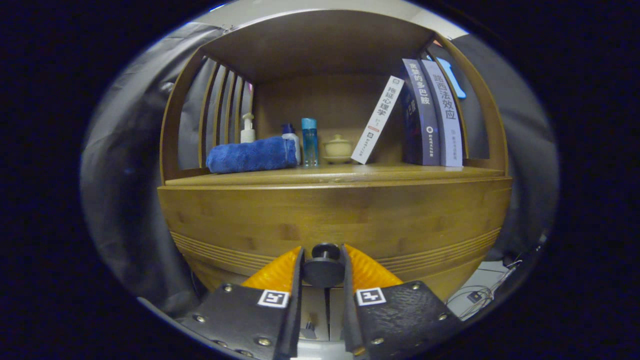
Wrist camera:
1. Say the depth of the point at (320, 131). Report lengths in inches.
18.8 inches
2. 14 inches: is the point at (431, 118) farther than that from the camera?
no
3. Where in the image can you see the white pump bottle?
(247, 129)
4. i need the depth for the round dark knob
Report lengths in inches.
4.4 inches
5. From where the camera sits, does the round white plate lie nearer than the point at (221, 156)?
This image doesn't seem to have a round white plate in it.
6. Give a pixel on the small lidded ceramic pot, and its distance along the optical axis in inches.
(338, 148), 15.2 inches
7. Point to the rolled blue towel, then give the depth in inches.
(252, 155), 10.1 inches
